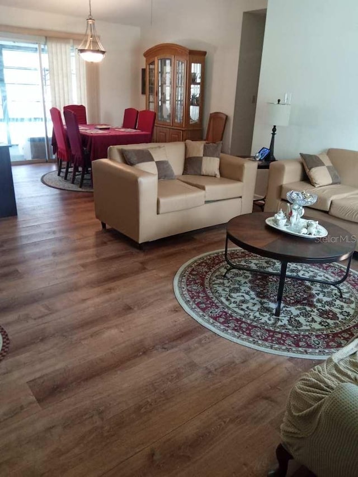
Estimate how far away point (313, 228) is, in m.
2.555
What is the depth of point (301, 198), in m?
2.705
